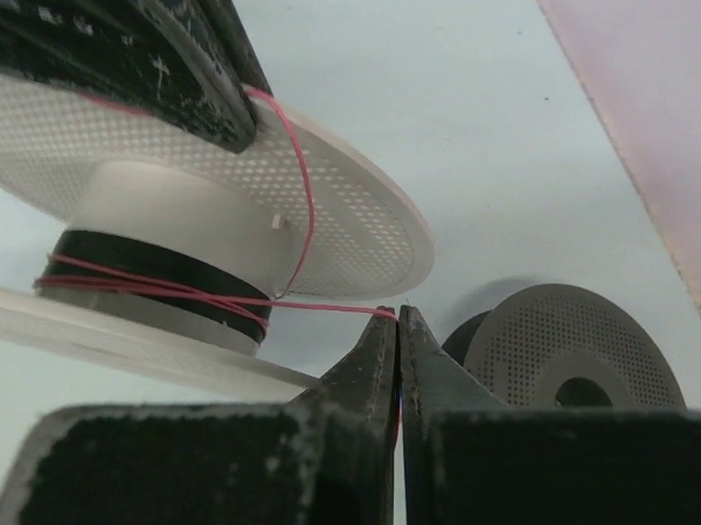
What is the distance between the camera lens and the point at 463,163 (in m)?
0.481

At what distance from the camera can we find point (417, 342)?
10.9cm

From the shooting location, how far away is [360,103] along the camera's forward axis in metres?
0.471

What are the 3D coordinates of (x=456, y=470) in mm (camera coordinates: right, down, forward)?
(7, 14, 34)

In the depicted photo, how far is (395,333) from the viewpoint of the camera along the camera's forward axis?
4.69 inches

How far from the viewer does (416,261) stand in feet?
0.665

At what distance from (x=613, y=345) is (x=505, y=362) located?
0.332ft

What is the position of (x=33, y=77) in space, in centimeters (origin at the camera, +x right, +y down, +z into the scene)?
(-6.9, -4.1, 11.6)

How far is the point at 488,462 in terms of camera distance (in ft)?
0.103

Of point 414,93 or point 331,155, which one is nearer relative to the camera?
point 331,155

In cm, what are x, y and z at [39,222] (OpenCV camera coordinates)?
(-20.5, -2.7, 35.2)

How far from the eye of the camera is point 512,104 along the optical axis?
1.756 feet

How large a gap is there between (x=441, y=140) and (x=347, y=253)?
0.312 meters

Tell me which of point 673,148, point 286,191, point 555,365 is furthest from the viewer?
point 673,148

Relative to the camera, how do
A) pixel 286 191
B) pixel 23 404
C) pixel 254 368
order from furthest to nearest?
pixel 23 404 → pixel 286 191 → pixel 254 368

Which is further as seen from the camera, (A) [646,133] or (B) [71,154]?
(A) [646,133]

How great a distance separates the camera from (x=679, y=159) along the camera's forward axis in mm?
514

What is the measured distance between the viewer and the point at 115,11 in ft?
0.321

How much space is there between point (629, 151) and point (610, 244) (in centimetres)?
14.5

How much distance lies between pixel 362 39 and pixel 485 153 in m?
0.169

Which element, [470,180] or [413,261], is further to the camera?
[470,180]

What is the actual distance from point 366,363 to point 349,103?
1.334ft

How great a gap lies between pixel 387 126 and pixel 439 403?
0.421 m
